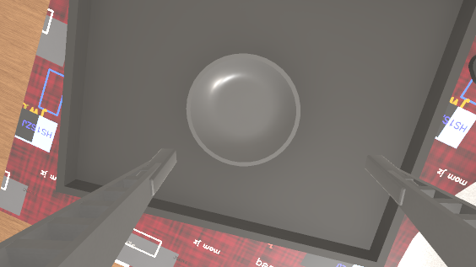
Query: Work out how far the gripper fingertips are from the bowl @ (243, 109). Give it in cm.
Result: 6.8
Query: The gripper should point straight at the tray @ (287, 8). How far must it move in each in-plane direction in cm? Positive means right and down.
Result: 1.5, -8.3
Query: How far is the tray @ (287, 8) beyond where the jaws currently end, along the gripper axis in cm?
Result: 7.4
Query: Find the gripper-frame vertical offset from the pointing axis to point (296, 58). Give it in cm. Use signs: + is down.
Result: -4.7
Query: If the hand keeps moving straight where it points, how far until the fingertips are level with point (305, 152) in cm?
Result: 6.4
